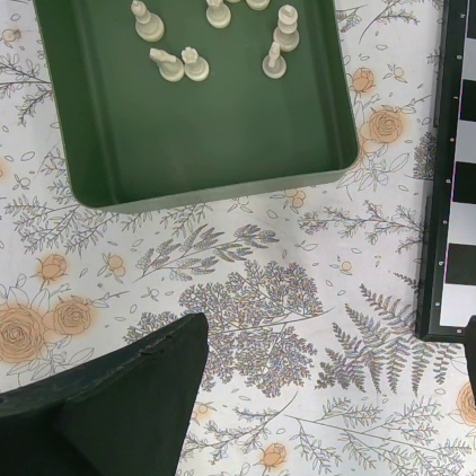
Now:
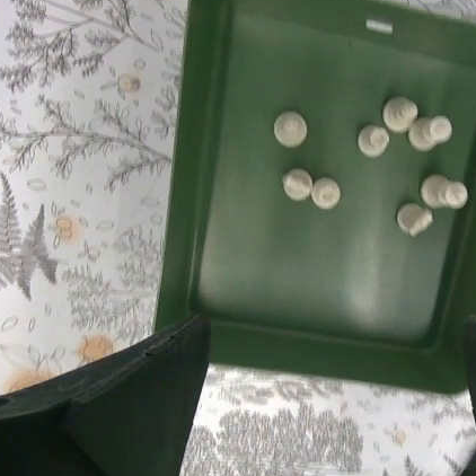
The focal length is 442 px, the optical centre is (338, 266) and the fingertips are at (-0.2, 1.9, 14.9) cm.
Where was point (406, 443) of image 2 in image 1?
[355, 272]
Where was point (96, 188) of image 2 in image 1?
[11, 127]
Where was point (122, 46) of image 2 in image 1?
out of view
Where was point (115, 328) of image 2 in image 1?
[62, 243]
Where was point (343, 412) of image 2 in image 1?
[286, 259]
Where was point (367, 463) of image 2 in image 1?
[326, 303]
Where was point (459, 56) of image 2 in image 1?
out of view
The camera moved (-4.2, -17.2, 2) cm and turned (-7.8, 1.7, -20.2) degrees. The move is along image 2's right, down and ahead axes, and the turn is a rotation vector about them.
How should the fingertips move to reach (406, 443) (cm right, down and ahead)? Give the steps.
In image 1: (355, 272)
Lens distortion: small
With the camera's turn undone = (355, 272) rotated by (7.8, -1.7, 20.2) degrees = (350, 216)
Parallax in y = 216 − 443 = -227 px
Pixels from centre = 216 − 266 = -50 px
Depth = (focal length × move down − pixels from centre × move ahead) ÷ parallax = (442 × (-17.2) − (-50) × 2) ÷ (-227) = (-7602.4 − (-100)) ÷ (-227) = -7502.4 ÷ (-227) = 33.1 cm
Right of the camera = (x − centre x) × depth ÷ focal length = (406 − 338) × 33.1 ÷ 442 = 5.1 cm
Down from the camera = (y − centre y) × depth ÷ focal length = (443 − 266) × 33.1 ÷ 442 = 13.3 cm
From the fingertips = (right, down, depth) − fingertips = (5.1, 13.3, 33.1) − (-0.2, 1.9, 14.9) = (5.3, 11.4, 18.2) cm
Between the fingers? no
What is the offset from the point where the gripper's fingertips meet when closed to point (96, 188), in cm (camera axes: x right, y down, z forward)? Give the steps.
In image 1: (11, 127)
Lens distortion: small
With the camera's turn undone = (11, 127) rotated by (7.8, -1.7, 20.2) degrees = (52, -66)
Parallax in y = -66 − 188 = -254 px
Pixels from centre = -66 − 266 = -332 px
Depth = (focal length × move down − pixels from centre × move ahead) ÷ parallax = (442 × (-17.2) − (-332) × 2) ÷ (-254) = (-7602.4 − (-664)) ÷ (-254) = -6938.4 ÷ (-254) = 27.3 cm
Right of the camera ≈ -15.2 cm
Down from the camera ≈ -4.9 cm
From the fingertips = (right, down, depth) − fingertips = (-15.2, -4.9, 27.3) − (-0.2, 1.9, 14.9) = (-15.0, -6.8, 12.4) cm
Between the fingers? no
